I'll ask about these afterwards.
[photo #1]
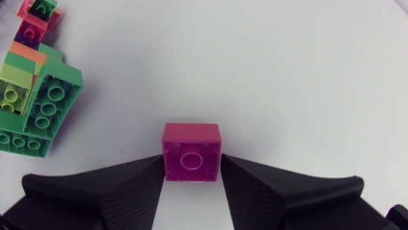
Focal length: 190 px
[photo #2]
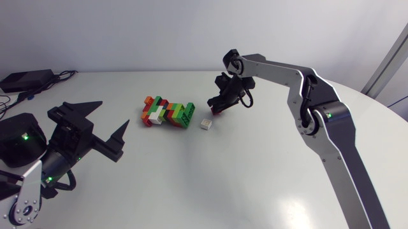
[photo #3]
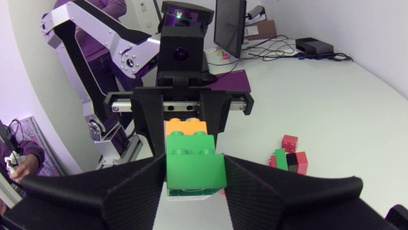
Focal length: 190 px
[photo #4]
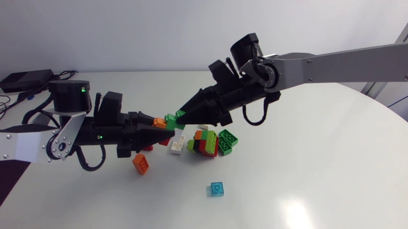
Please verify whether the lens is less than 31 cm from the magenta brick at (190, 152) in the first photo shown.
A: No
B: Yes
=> B
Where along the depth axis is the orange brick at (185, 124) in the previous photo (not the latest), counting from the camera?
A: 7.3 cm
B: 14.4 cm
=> B
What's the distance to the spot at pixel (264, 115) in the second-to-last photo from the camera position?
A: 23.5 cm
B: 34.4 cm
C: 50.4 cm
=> C
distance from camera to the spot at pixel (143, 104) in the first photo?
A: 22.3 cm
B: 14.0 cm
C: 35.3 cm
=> B
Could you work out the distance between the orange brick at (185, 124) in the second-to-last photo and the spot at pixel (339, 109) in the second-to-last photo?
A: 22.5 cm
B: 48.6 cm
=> B
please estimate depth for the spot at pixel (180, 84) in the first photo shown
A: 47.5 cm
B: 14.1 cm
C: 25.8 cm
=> B
